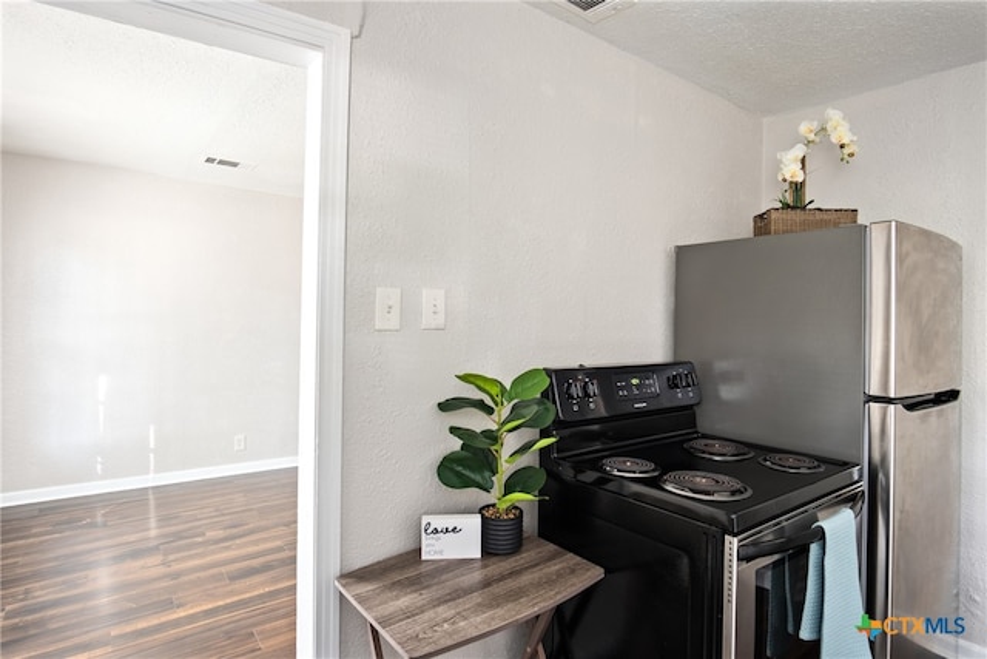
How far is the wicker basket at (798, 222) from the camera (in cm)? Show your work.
Edge pixels: (752, 223), (857, 214)
Physical span ≈ 40.1 cm
Apparent span = √((857 - 752)² + (223 - 214)²) = 105 px
Focal length ≈ 530 px
Distance from the camera = focal length · physical span / apparent span = 530 · 40.1 / 105 = 202.4 cm
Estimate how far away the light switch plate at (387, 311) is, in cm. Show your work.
Edge pixels: (388, 287), (387, 331)
Physical span ≈ 11.7 cm
Apparent span = √((388 - 387)² + (331 - 287)²) = 44 px
Distance from the camera = focal length · physical span / apparent span = 530 · 11.7 / 44 = 140.9 cm
